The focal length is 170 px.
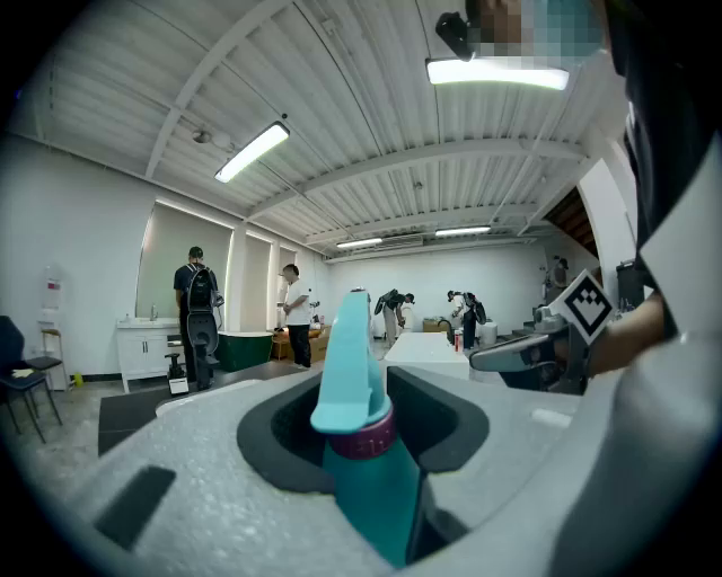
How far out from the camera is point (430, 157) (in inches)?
65.86

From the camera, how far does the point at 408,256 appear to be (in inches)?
194.24

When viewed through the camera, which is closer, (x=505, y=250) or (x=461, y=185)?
(x=461, y=185)

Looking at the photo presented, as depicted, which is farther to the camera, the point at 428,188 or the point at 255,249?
the point at 255,249

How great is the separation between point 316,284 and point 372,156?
4000 millimetres

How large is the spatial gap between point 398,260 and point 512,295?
11.485ft

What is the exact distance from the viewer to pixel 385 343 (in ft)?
14.906

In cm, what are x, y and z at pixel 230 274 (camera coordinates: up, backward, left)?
(21.8, -282.4, 251.1)

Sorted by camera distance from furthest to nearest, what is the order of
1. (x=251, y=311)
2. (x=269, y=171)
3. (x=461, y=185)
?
1. (x=251, y=311)
2. (x=461, y=185)
3. (x=269, y=171)

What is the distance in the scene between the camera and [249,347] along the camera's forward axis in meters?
2.372

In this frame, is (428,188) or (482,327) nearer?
(428,188)

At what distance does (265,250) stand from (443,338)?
4.069 metres

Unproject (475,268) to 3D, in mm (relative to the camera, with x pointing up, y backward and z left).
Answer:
(482, -4301, -3256)

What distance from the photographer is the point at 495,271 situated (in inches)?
161.12

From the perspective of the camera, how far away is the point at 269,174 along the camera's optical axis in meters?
2.091

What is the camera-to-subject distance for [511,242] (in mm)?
3882

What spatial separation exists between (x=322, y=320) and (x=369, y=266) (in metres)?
2.438

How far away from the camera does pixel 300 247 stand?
4706mm

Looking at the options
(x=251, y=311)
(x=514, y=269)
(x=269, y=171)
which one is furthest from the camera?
(x=514, y=269)

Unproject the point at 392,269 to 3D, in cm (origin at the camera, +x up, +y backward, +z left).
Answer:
(47.9, -507.4, -94.1)

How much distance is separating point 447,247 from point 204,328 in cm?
530.6

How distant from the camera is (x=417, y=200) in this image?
2.924 meters

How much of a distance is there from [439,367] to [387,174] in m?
2.606
